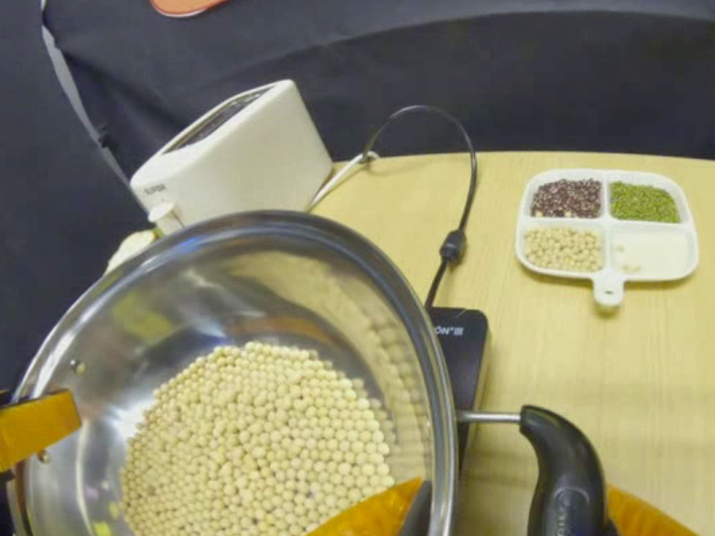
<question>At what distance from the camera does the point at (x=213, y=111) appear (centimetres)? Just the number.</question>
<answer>51.7</answer>
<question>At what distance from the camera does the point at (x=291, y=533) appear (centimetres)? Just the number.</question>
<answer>17.2</answer>
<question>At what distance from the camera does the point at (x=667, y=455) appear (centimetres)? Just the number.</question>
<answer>19.0</answer>
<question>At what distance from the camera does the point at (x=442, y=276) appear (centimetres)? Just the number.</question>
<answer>36.4</answer>
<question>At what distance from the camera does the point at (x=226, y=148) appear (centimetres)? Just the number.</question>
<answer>39.6</answer>
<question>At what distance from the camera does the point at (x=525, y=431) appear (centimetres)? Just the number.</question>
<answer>10.8</answer>
